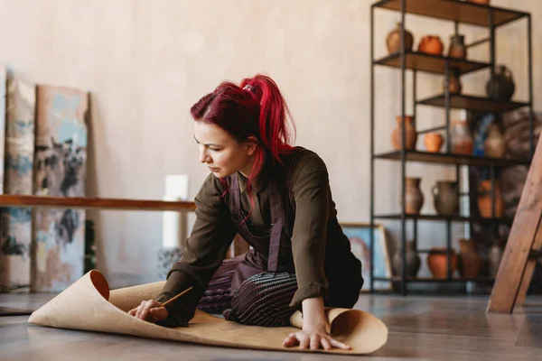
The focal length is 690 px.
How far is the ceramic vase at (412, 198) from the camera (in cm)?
473.0
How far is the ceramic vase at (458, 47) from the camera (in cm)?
495.3
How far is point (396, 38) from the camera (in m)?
4.770
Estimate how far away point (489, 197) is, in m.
5.078
